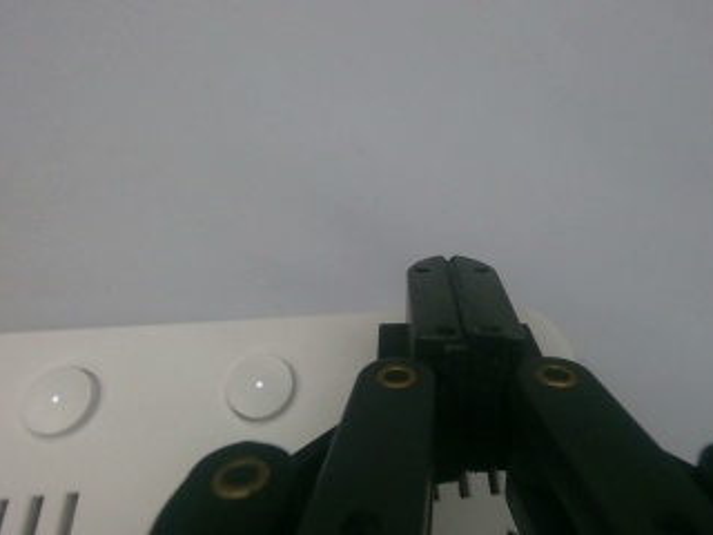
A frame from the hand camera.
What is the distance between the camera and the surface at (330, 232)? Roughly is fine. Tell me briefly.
It's roughly 16 centimeters from the lens.
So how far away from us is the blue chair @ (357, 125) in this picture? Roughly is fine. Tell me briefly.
I can't answer that: there isn't a blue chair in the photo.
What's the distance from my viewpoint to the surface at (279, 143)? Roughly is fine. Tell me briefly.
About 18 centimeters.
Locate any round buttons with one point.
(261, 388)
